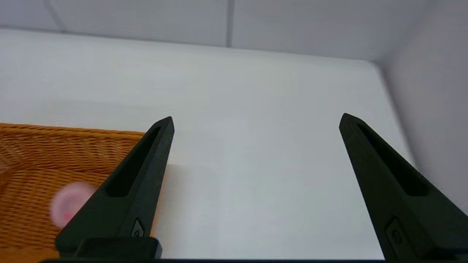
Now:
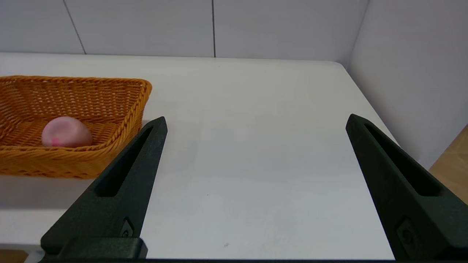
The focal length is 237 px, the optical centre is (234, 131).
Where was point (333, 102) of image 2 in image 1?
hidden
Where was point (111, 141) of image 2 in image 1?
hidden
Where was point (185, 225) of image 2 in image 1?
out of view
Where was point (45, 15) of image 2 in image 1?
out of view
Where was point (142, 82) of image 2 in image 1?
hidden
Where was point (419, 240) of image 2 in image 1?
on the gripper
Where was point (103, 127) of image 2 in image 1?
hidden
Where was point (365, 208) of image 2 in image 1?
out of view
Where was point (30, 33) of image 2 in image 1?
out of view
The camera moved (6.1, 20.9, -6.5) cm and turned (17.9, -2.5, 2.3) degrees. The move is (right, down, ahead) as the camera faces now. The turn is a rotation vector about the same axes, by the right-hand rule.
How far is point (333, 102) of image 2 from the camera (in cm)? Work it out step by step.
Match in image 1: hidden, so can't triangulate
Estimated depth ≈ 49.5 cm
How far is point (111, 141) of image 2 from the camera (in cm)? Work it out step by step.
Match in image 1: hidden, so can't triangulate
Estimated depth ≈ 29.7 cm
